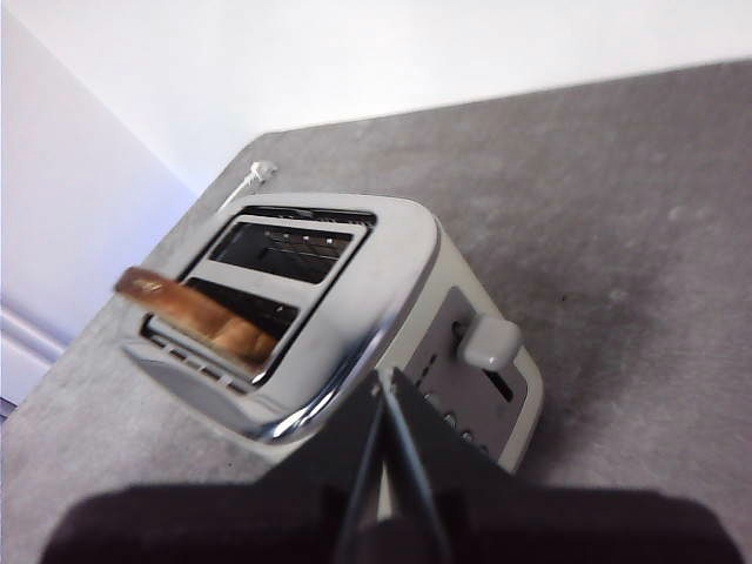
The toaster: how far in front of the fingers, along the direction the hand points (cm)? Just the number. 13.2
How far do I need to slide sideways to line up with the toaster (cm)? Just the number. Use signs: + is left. +1.2
